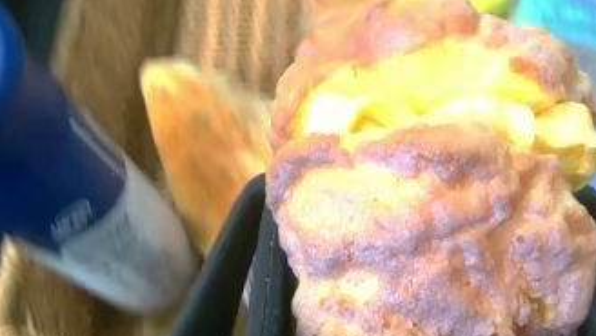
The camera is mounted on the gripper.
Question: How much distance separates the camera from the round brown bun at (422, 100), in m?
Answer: 0.093

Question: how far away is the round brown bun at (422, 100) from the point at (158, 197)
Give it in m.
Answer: 0.180

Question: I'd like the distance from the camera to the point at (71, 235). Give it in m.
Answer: 0.207

